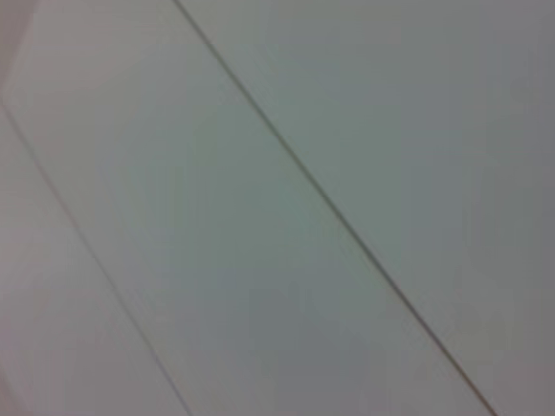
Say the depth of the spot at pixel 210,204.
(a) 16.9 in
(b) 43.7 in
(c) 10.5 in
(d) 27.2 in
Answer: (d)
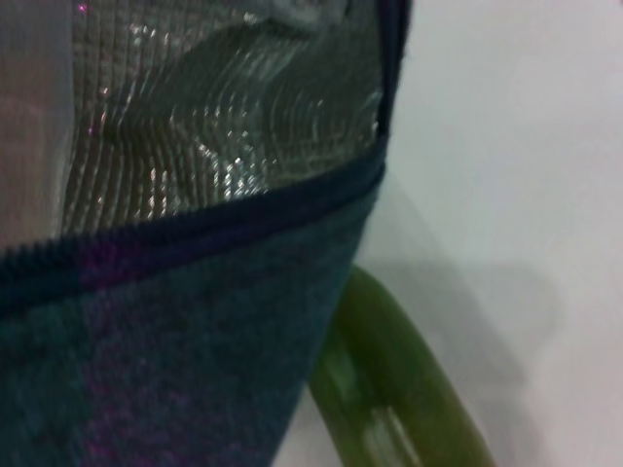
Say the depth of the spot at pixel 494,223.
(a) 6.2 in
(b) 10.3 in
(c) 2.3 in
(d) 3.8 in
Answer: (b)
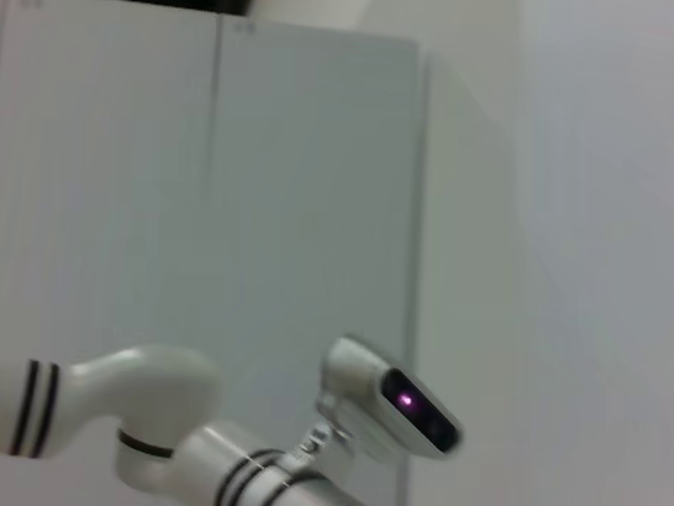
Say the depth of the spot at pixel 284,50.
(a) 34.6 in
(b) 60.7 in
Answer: (b)
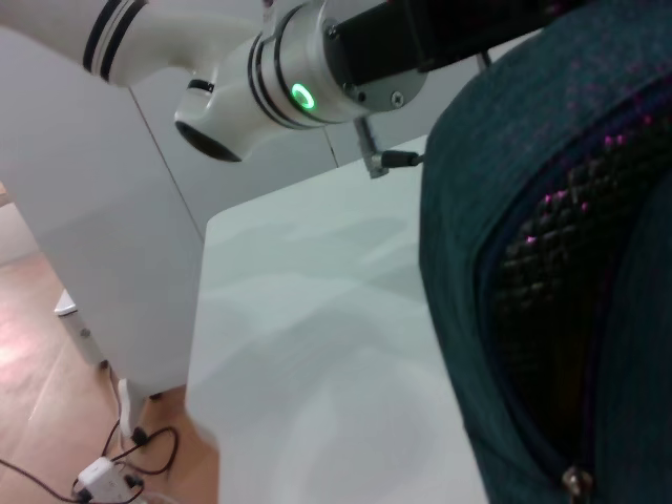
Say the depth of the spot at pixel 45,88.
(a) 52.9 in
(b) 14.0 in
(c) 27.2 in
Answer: (a)
